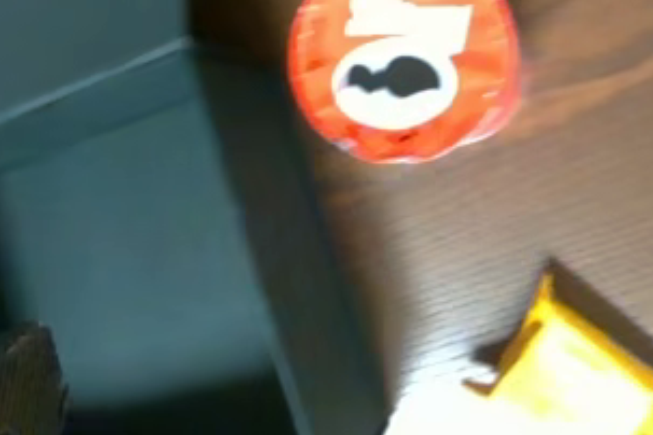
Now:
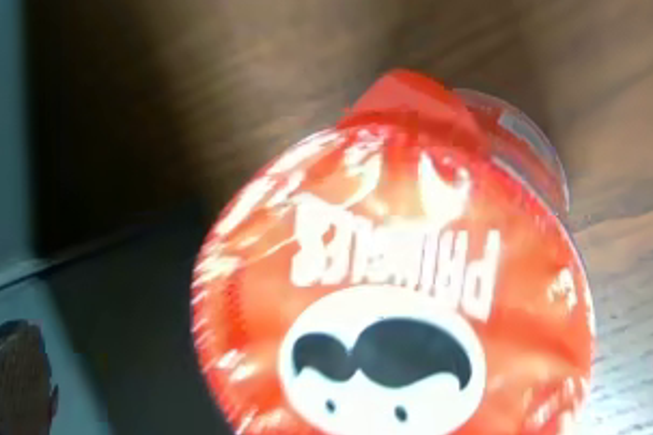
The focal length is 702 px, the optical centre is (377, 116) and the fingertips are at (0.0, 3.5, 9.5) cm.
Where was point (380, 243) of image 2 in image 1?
[399, 12]
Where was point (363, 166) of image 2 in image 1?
out of view
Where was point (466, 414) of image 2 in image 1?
[438, 111]
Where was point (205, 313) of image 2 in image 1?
[298, 47]
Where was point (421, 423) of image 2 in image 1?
[412, 116]
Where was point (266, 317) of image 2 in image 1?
[329, 54]
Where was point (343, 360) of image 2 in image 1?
[372, 80]
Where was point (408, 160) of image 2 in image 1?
out of view
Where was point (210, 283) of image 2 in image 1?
[303, 31]
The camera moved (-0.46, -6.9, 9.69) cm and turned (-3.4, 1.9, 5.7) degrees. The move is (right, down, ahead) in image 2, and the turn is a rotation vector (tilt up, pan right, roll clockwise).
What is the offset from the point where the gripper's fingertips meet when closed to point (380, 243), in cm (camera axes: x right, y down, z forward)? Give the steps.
Same point in image 1: (399, 12)
Lens distortion: small
With the camera's turn undone = (399, 12) rotated by (3.4, -1.9, -5.7) degrees = (363, -31)
Shift in y = -31 - 243 = -274 px
Pixels from centre = -31 - 116 = -147 px
Depth = (focal length · move down - pixels from centre · move ahead) / shift = (702 · (-6.9) - (-147) · 9.69) / (-274) = (-4843.8 - (-1424.43)) / (-274) = -3419.37 / (-274) = 12.5 cm
Right of the camera = (x - centre x) · depth / focal length = (380 - 377) · 12.5 / 702 = 0.1 cm
Down from the camera = (y - centre y) · depth / focal length = (243 - 116) · 12.5 / 702 = 2.3 cm
Offset = (right, down, depth) - fingertips = (0.1, 2.3, 12.5) - (0.0, 3.5, 9.5) = (0.1, -1.2, 3.0) cm
Would the fingertips close on that exact spot? no
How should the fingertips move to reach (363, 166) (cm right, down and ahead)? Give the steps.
Same point in image 1: out of view, so can't triangulate
Estimated depth ≈ 12.1 cm
Right of the camera = (x - centre x) · depth / focal length = (363 - 377) · 12.1 / 702 = -0.2 cm
Down from the camera = (y - centre y) · depth / focal length = (166 - 116) · 12.1 / 702 = 0.9 cm
Offset = (right, down, depth) - fingertips = (-0.2, 0.9, 12.1) - (0.0, 3.5, 9.5) = (-0.2, -2.6, 2.6) cm
Would the fingertips close on that exact spot? no
